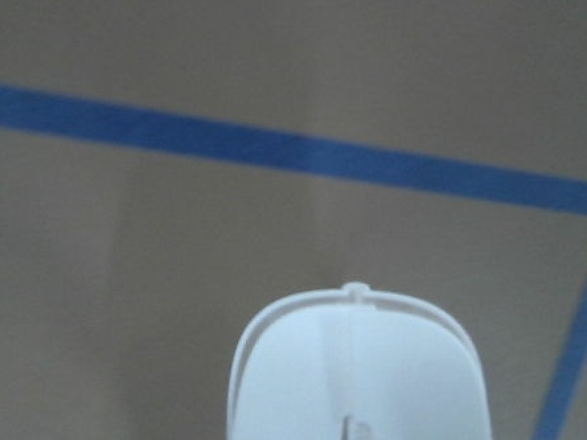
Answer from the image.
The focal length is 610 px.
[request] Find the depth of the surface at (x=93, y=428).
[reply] about 18.8 cm
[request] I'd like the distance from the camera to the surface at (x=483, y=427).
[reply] about 15.1 cm
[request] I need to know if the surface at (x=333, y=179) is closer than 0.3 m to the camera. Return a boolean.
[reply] true
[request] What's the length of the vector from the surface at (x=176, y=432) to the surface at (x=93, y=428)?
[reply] about 2.5 cm
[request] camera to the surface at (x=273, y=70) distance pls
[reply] about 16.3 cm
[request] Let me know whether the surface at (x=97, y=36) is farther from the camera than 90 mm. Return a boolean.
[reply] true
